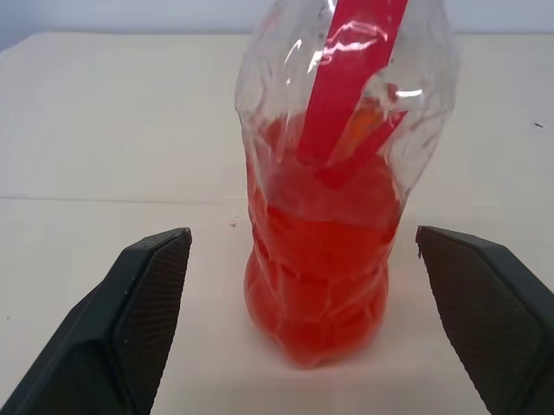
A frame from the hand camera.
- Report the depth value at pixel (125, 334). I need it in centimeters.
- 6.1cm
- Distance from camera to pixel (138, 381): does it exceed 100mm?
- no
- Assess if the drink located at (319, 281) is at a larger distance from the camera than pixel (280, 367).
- no
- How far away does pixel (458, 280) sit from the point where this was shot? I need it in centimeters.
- 8.2cm
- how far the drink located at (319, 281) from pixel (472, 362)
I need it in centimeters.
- 4.5cm
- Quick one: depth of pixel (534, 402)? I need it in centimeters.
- 6.2cm
